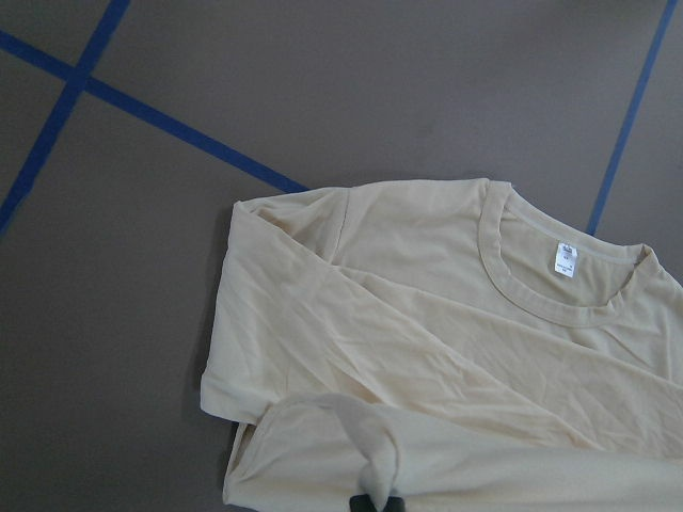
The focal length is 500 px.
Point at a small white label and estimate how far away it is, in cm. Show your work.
Location: (566, 258)
Opposite edges: (563, 274), (569, 245)
Apparent size = √((569 - 563)² + (274 - 245)²) = 30 px
Real size ≈ 2.6 cm
Depth = focal length × real size / apparent size = 500 × 2.6 / 30 = 43.3 cm
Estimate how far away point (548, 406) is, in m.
0.41
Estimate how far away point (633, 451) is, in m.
0.44
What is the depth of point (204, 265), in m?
0.33
